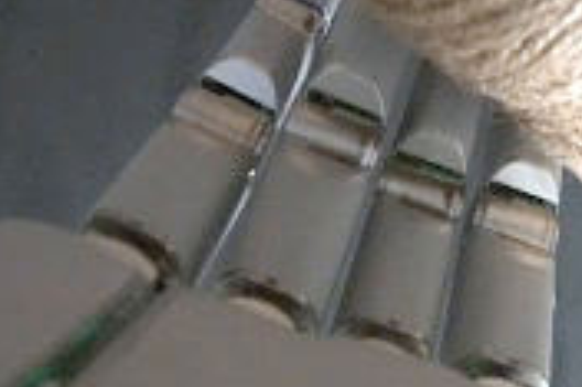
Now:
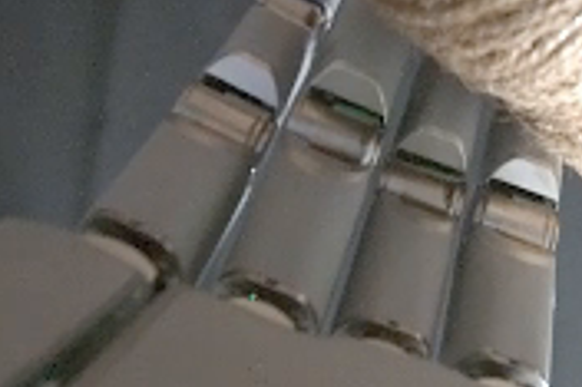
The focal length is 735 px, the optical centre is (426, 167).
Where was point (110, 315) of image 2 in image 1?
on the gripper
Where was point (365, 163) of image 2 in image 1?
moved
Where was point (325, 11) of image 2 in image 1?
moved
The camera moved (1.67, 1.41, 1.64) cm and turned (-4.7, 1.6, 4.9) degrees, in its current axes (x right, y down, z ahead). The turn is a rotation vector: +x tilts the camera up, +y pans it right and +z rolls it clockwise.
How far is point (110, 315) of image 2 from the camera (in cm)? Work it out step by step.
Same point in image 1: it moves with the camera, so can't triangulate
Depth by eye ~ 7.1 cm
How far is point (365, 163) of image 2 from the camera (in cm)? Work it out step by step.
Same point in image 1: it moved, so can't triangulate
Depth by eye ~ 11.7 cm
